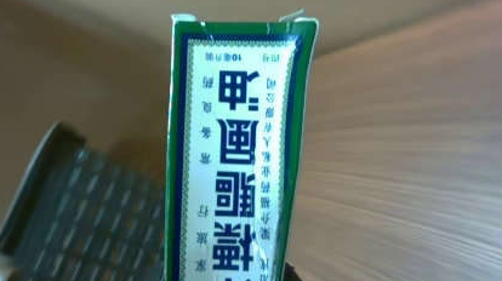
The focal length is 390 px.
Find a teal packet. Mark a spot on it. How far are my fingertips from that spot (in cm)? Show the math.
Where the fingertips would meet: pixel (223, 280), depth ~ 9.5 cm
Teal packet: pixel (240, 62), depth ~ 7.8 cm
Forward = object depth - fingertip depth = 7.8 - 9.5 = -1.7 cm
Right of the fingertips ~ 0.3 cm
Down from the fingertips ~ -4.9 cm
Total distance = sqrt(forward**2 + right**2 + down**2) = sqrt((-1.7)**2 + 0.3**2 + (-4.9)**2) = 5.2 cm
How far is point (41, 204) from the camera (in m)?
0.459
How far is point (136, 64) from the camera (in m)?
0.835
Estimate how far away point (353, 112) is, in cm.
39.3
